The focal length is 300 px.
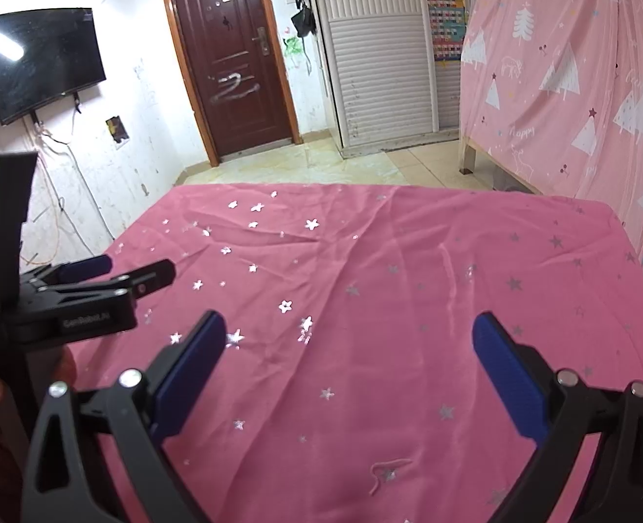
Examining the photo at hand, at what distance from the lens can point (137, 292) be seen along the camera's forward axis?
0.161 metres

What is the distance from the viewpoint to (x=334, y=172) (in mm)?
2032

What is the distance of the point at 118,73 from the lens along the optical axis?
149.6cm

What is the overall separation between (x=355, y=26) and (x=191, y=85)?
1.520 m

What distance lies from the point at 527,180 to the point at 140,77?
2.800m

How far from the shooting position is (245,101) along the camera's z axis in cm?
237.1

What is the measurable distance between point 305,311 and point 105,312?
12.8 centimetres

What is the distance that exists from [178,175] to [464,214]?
9.279 feet

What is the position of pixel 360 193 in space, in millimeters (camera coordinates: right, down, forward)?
(39, -68, 298)

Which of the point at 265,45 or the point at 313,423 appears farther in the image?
the point at 265,45

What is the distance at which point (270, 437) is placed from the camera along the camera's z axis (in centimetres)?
14.0

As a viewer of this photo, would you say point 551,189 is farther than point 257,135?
No

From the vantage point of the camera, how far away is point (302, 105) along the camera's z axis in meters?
2.410

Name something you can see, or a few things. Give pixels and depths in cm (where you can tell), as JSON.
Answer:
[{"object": "pink star-printed desk cloth", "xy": [393, 292], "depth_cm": 19.9}, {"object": "curtain", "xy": [613, 72]}, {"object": "short pale thread", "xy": [381, 465]}]

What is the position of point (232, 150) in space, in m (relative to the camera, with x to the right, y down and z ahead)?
(-0.874, -1.033, 2.659)

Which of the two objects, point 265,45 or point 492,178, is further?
point 265,45

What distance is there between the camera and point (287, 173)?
2.182 meters

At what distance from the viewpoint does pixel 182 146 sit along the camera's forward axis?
252.8 centimetres
